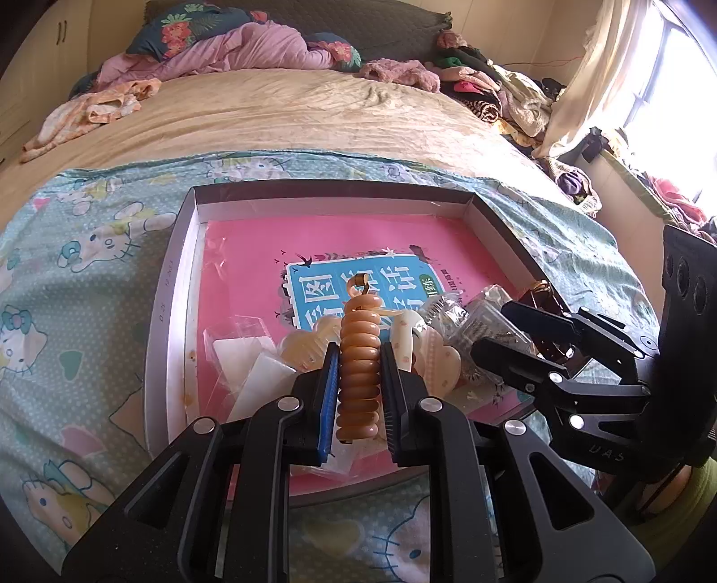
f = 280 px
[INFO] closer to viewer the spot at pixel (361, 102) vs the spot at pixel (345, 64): the spot at pixel (361, 102)
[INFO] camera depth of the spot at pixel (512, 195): 16.1 inches
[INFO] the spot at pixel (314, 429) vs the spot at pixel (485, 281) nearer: the spot at pixel (314, 429)
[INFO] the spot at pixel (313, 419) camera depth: 2.9 inches
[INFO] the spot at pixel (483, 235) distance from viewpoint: 11.3 inches
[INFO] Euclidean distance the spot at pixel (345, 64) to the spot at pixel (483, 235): 51.4 inches
